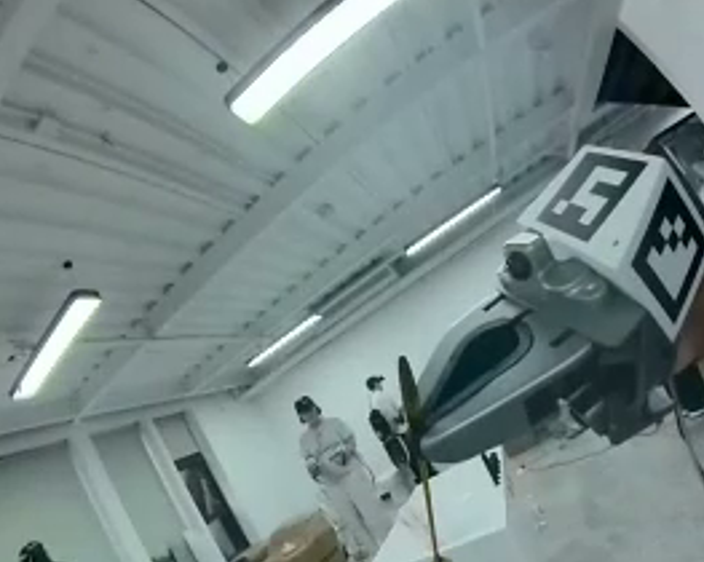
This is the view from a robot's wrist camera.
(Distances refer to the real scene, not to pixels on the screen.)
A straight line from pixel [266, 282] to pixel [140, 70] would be 258 centimeters long.
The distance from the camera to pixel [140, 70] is 154 centimeters.
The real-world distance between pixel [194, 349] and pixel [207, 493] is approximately 178 centimeters.
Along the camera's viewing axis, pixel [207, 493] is 409 centimeters out.
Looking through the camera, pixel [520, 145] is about 423 centimeters away.
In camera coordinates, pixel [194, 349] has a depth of 411 centimeters.
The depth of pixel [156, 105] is 173 centimeters.
